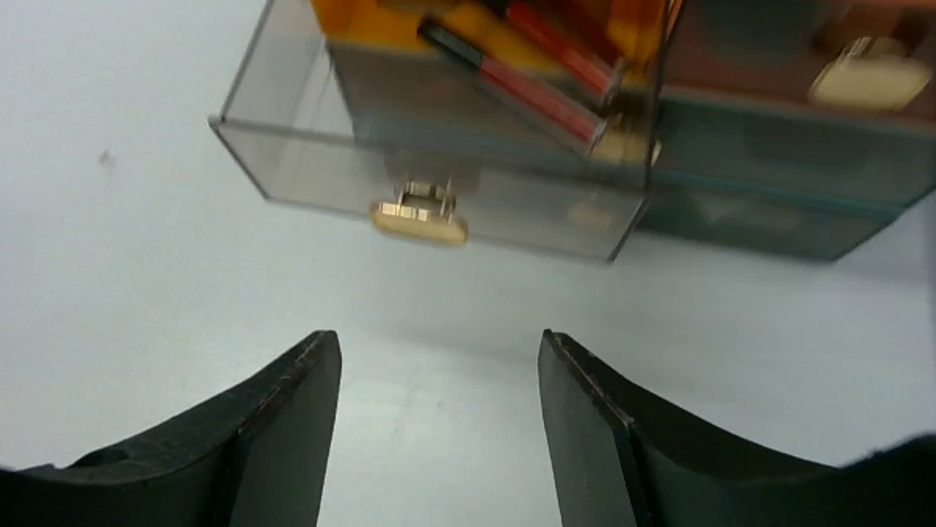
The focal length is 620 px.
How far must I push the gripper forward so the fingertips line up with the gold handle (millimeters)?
144 mm.
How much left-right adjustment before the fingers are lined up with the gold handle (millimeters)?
179 mm right.
